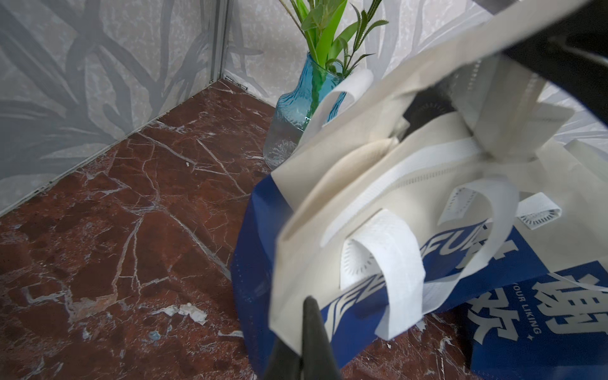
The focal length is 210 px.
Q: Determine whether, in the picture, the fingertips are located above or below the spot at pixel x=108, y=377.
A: above
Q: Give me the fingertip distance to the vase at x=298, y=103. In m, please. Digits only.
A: 0.316
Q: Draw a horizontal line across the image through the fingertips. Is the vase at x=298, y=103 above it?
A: yes
